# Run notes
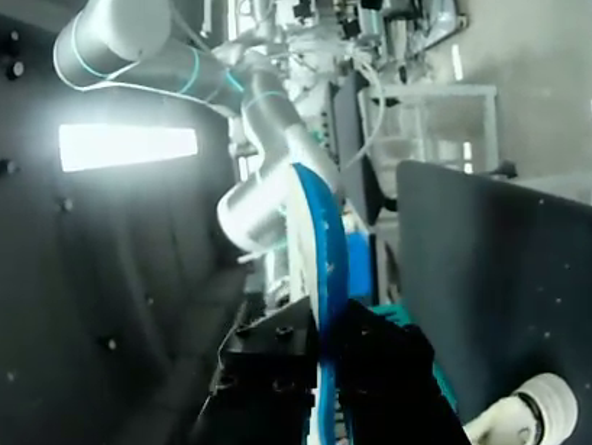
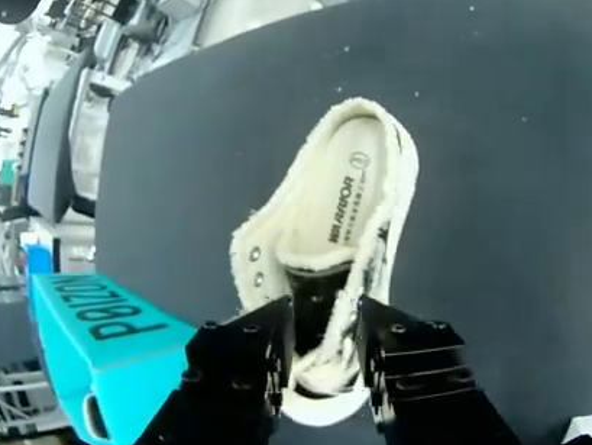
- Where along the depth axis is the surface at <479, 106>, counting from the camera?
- About 0.6 feet.
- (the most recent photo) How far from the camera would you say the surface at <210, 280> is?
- That's 1.1 feet.
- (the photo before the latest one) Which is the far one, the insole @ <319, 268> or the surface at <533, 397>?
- The surface at <533, 397> is the farther one.
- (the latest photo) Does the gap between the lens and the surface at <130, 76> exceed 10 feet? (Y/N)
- N
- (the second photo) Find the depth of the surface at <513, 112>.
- Estimated at 0.6 feet.
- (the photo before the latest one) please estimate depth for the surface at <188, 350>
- Somewhere near 12.5 feet.
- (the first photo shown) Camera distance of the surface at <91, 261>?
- Approximately 8.0 feet.
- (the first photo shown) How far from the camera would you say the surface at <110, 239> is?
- It's roughly 9.1 feet from the lens.
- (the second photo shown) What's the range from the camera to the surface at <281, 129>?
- Around 1.0 feet.
